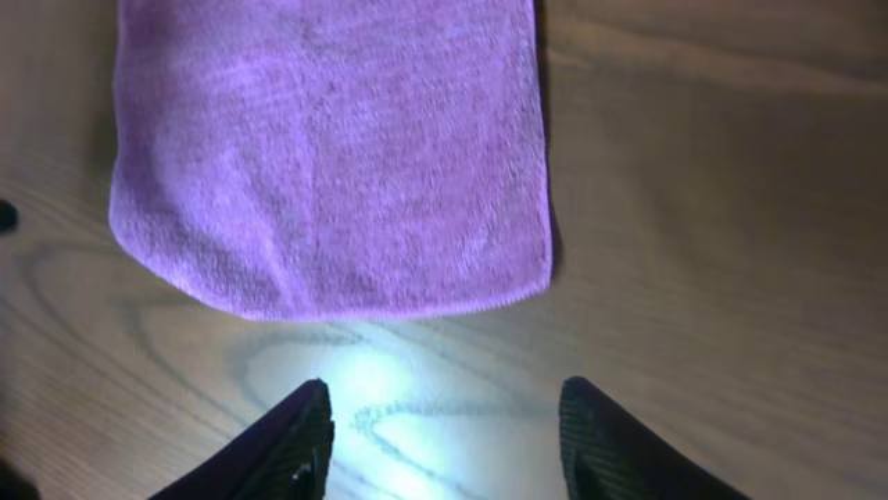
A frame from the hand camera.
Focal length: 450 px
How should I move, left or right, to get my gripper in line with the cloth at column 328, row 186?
Left.
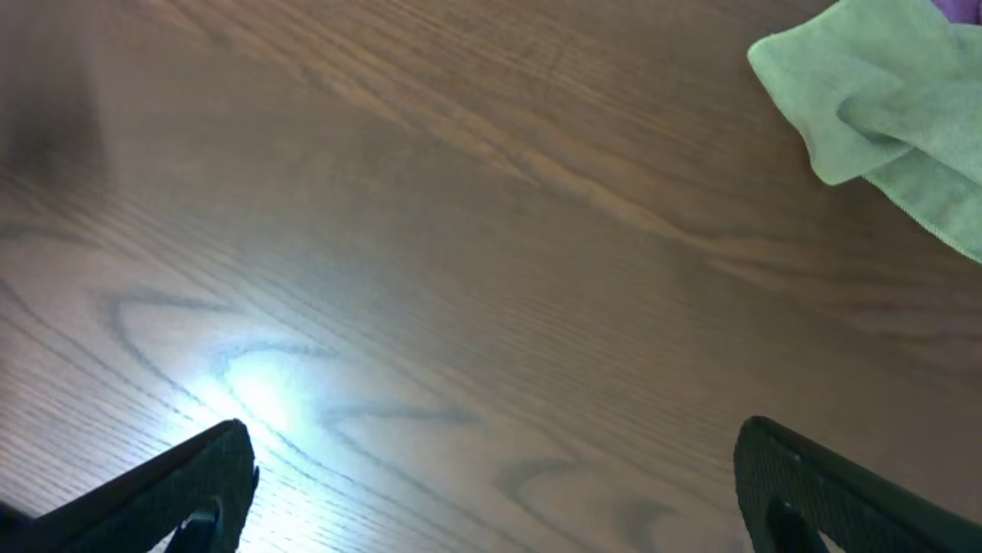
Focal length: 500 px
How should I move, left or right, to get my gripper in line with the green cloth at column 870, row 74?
Right.
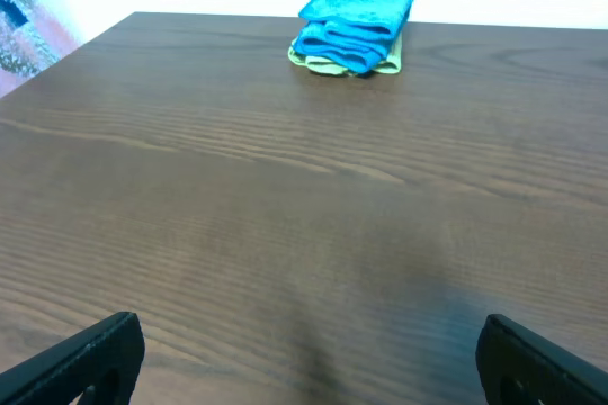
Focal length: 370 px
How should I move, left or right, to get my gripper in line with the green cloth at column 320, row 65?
Right.
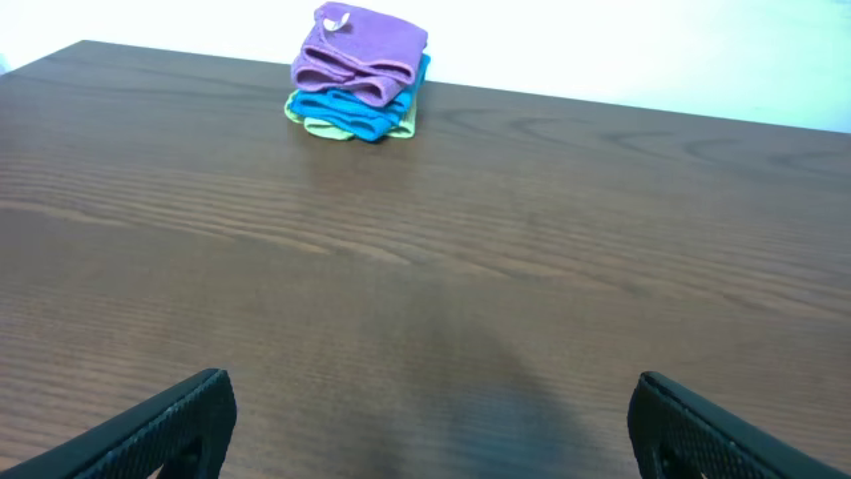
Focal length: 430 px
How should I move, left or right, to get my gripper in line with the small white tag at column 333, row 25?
Left.
